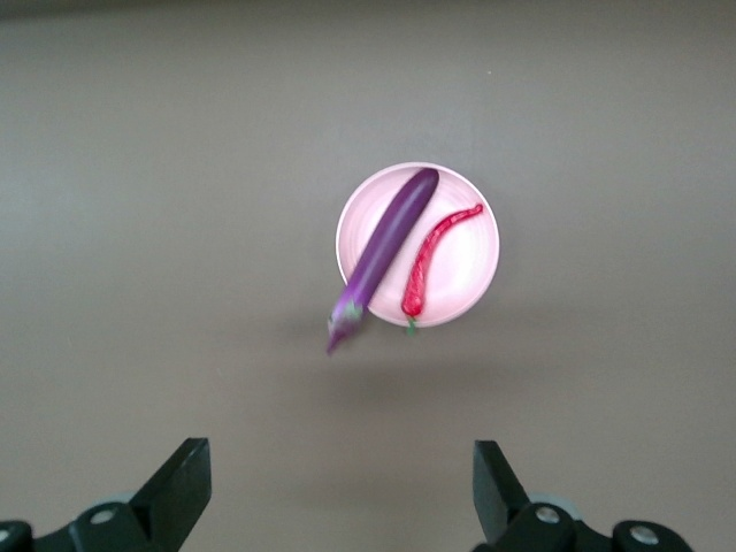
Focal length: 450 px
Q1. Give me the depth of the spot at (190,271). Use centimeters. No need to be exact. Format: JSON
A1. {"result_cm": 59}

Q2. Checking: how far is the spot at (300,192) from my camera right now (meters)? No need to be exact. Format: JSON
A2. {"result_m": 0.57}

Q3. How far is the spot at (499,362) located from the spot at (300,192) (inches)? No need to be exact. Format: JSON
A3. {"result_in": 13}

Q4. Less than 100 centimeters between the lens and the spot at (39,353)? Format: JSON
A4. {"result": true}

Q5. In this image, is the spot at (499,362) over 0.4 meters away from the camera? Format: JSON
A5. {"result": true}

